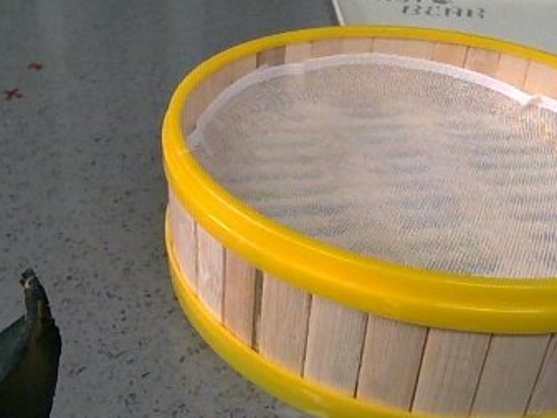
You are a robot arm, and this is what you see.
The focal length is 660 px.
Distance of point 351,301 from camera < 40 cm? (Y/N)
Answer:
Y
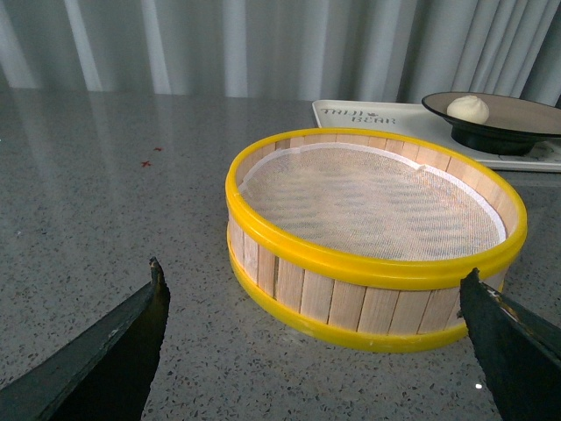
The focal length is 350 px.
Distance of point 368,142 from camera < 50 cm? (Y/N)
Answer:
Y
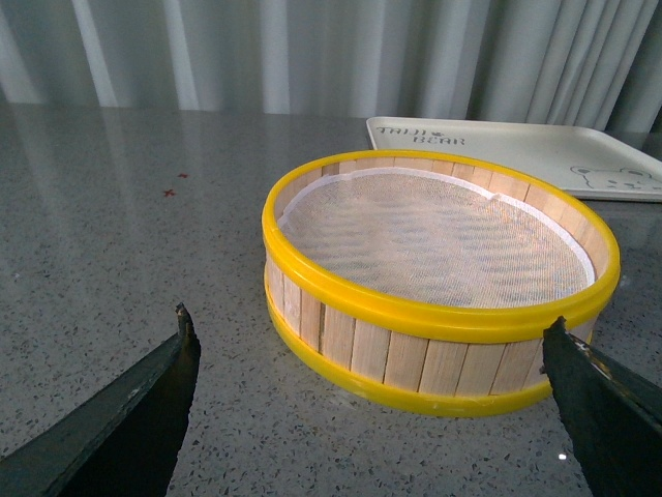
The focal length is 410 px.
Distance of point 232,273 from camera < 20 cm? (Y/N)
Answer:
N
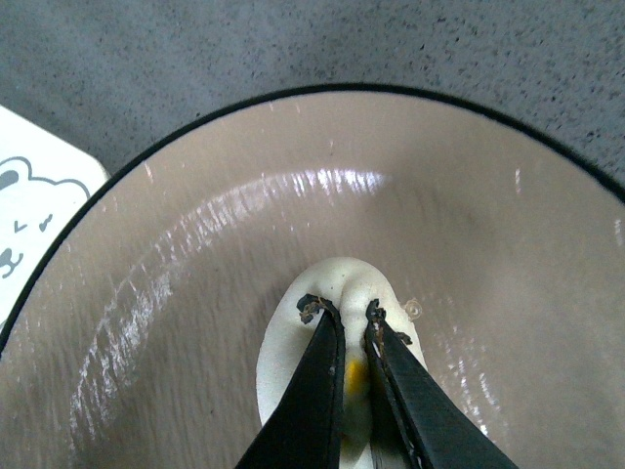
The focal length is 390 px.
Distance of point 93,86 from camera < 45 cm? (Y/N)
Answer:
Y
